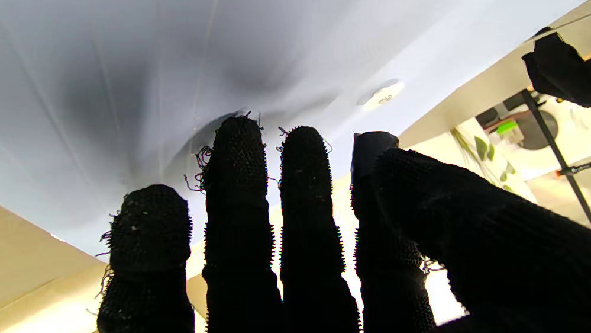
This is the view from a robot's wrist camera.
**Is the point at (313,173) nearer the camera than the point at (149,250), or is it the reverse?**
The point at (149,250)

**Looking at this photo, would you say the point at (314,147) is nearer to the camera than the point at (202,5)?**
No

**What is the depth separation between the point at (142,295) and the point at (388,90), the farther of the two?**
9.3 centimetres

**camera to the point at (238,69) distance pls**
9.1 centimetres

